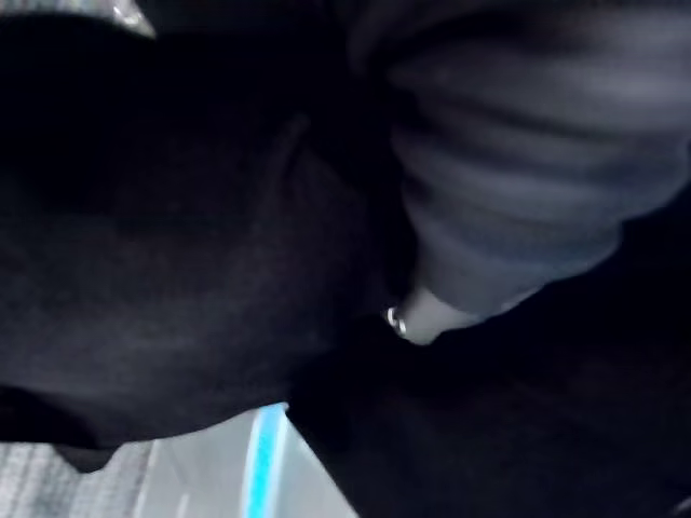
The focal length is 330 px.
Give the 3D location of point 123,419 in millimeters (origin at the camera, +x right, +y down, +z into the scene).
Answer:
(-73, 48, 102)

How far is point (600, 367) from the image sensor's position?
0.071m

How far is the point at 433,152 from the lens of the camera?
56 millimetres

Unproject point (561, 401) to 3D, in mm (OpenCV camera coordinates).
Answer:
(47, 30, 73)

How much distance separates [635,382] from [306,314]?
0.073 metres

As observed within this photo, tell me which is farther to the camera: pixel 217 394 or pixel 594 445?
pixel 217 394

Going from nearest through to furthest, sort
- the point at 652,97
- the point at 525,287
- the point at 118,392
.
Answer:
the point at 652,97 < the point at 525,287 < the point at 118,392

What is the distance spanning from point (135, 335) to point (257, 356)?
0.094ft

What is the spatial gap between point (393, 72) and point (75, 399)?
0.116m

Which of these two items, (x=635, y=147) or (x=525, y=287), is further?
(x=525, y=287)

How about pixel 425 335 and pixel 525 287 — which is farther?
pixel 425 335

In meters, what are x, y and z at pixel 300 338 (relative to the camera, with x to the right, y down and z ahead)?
(-0.014, 0.019, 0.085)

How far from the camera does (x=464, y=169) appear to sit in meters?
0.053

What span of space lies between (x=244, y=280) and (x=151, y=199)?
0.026m

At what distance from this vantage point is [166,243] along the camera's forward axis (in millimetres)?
70

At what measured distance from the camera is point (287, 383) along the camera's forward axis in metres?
0.104

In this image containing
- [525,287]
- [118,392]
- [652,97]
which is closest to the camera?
[652,97]

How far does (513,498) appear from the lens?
0.076 metres

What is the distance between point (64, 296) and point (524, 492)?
0.108 metres

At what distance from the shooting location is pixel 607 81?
0.039m

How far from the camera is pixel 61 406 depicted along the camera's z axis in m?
0.096

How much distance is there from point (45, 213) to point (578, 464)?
4.73 inches

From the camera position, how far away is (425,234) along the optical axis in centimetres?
6.6
